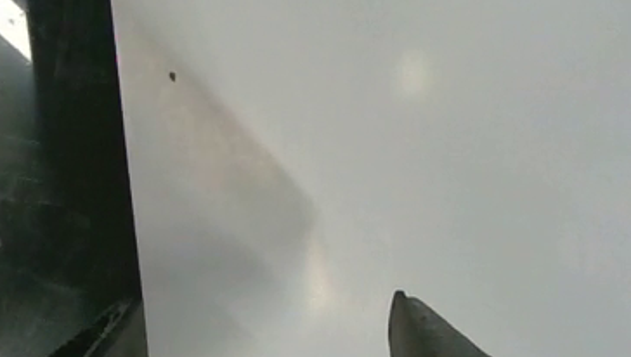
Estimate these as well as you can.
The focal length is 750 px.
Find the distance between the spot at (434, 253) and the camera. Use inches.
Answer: 9.2 in.
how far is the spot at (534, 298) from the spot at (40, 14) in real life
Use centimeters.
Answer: 20.3 cm.
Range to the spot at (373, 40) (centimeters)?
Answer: 19.8 cm.
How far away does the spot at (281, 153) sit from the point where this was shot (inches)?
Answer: 7.3 in.
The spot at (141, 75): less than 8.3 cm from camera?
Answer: Nope.
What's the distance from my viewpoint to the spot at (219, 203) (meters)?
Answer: 0.178 m.
